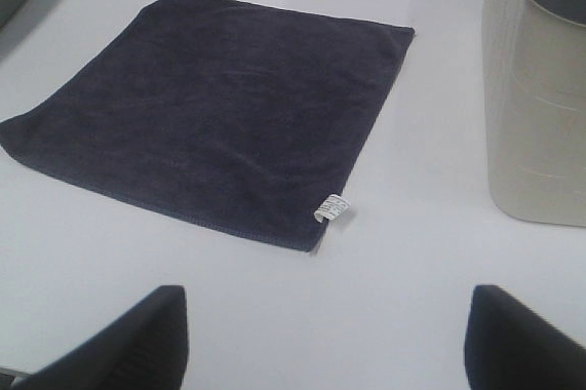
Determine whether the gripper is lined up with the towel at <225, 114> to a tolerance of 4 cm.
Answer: no
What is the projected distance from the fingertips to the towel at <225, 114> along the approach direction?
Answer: 16.4 in
